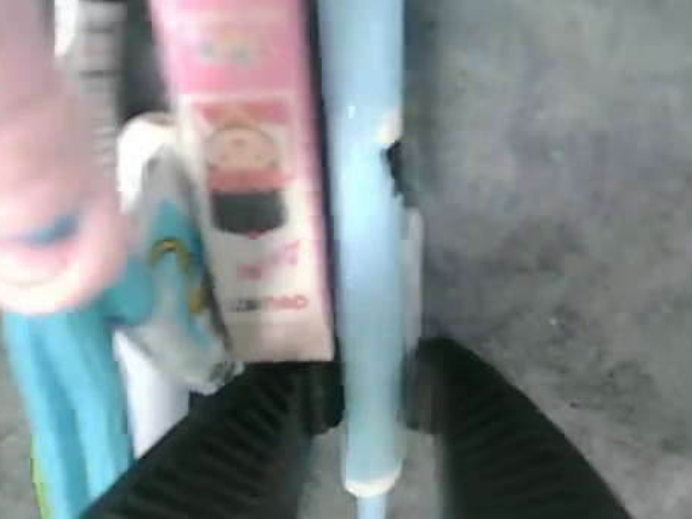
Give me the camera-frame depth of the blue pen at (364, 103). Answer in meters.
About 0.089 m.
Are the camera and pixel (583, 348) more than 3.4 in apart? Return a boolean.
True
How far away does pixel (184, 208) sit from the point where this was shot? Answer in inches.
About 3.8 in.
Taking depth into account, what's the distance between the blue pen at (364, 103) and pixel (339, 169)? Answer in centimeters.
About 1.0 cm.
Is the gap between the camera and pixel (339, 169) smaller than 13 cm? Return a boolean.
True
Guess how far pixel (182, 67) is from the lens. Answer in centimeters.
About 8.4 cm.
